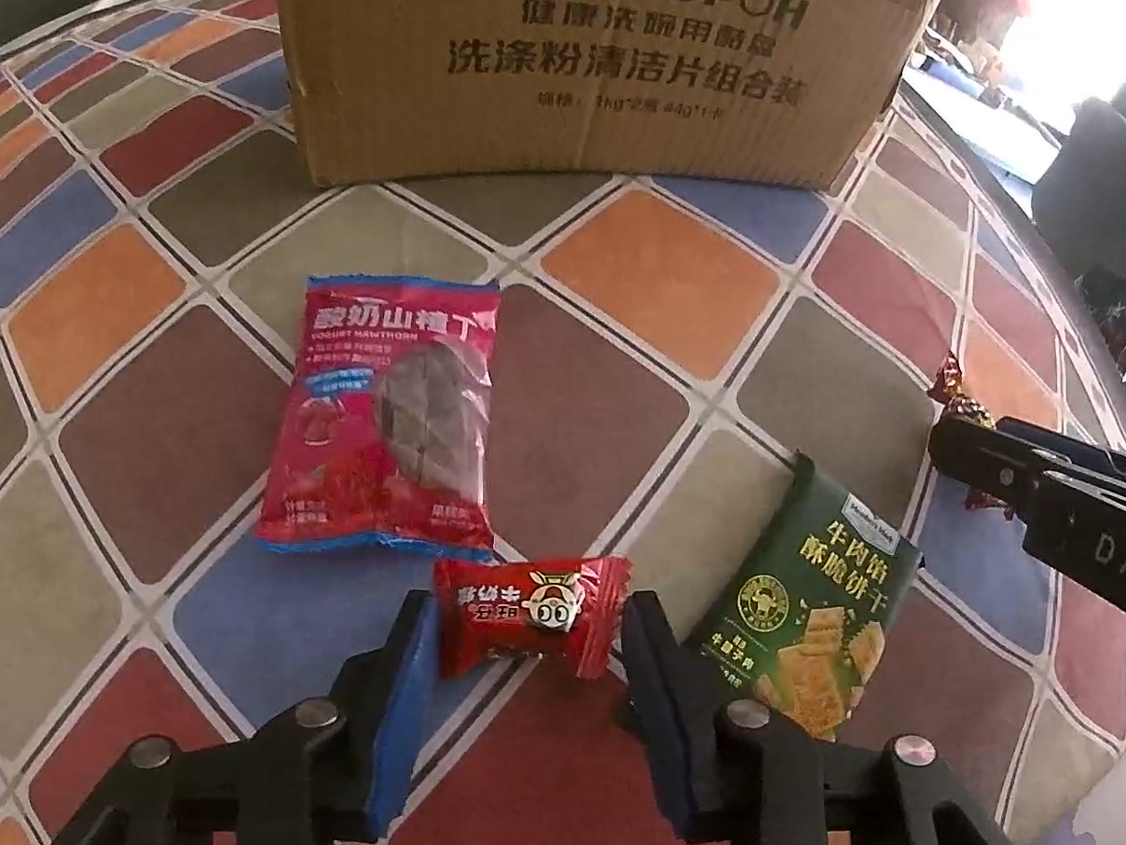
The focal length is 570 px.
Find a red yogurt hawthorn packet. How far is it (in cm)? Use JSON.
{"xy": [378, 455], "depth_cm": 12.8}
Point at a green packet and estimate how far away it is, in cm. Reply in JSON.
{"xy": [798, 624], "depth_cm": 12.4}
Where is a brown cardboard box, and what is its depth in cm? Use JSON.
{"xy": [705, 1], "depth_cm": 13.3}
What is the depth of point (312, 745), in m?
0.067
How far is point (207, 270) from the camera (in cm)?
16.8
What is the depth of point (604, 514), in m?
0.144
